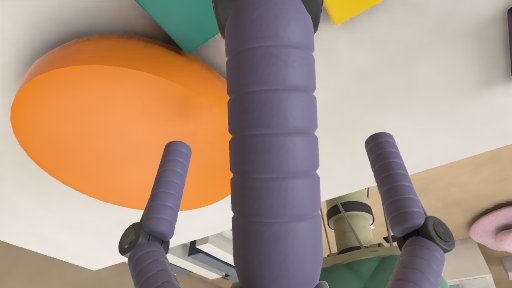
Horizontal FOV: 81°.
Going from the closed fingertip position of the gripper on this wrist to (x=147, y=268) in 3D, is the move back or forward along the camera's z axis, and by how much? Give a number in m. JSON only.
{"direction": "back", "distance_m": 0.024}

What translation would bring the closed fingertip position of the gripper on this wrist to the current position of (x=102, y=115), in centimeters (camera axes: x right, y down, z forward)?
(-9.4, 0.4, 3.8)

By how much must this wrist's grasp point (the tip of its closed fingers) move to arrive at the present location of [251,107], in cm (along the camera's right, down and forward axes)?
(-0.9, 1.5, -9.0)

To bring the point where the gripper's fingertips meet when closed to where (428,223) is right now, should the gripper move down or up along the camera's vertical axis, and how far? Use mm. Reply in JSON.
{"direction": "down", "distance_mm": 49}

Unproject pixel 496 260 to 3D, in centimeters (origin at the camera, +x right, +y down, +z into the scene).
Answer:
(229.8, 111.3, 288.6)

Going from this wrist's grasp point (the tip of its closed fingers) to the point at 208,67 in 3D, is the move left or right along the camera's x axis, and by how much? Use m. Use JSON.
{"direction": "left", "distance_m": 0.037}

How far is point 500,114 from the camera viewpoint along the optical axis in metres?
0.211

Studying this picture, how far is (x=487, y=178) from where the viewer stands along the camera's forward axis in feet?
6.133

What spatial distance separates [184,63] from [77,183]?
130mm

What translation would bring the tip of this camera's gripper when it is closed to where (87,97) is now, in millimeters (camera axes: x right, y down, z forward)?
(-97, -5, 28)

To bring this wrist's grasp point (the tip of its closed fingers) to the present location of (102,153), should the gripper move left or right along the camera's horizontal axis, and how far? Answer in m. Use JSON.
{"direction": "left", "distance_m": 0.107}

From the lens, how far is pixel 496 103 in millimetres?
203

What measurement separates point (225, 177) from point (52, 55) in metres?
0.124

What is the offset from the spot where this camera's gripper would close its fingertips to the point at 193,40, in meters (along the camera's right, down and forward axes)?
(-0.041, -0.035, 0.030)

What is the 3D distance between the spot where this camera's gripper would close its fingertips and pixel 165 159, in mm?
59

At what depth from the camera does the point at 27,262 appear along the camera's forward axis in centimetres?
214.5

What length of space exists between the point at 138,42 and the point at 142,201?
13.0 centimetres

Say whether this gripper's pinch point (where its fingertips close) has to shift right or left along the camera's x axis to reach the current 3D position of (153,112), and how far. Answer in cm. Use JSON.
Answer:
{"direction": "left", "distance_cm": 6.4}

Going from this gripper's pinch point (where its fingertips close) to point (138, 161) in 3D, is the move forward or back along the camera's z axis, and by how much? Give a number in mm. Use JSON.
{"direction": "forward", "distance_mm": 69}

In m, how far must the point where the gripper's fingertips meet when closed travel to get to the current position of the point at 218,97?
0.053
